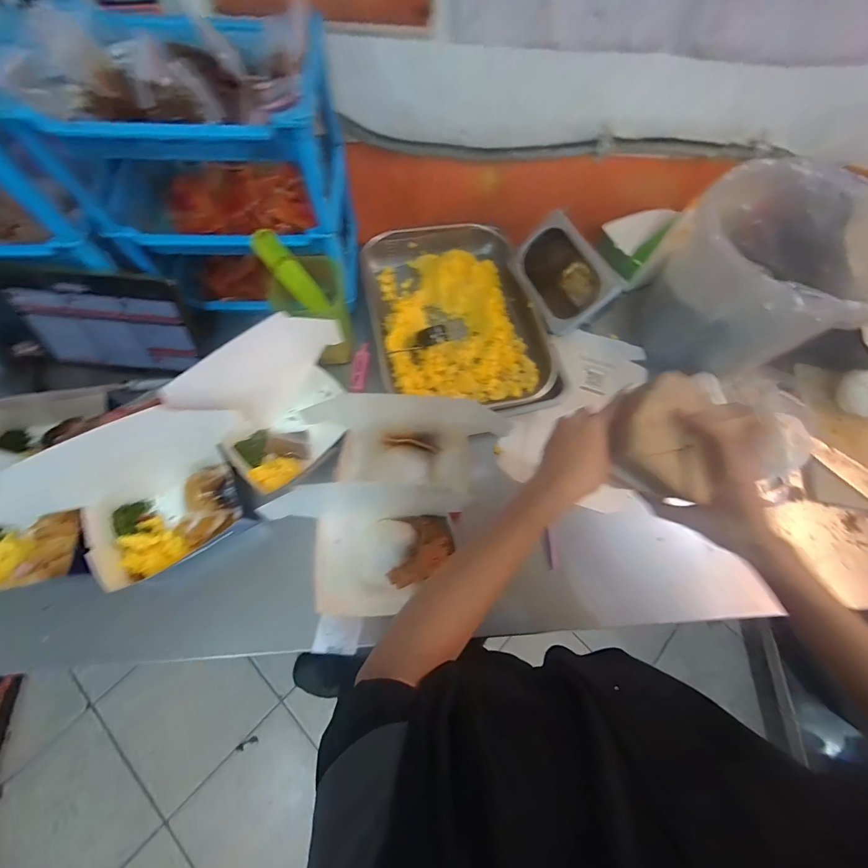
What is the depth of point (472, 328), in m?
0.607
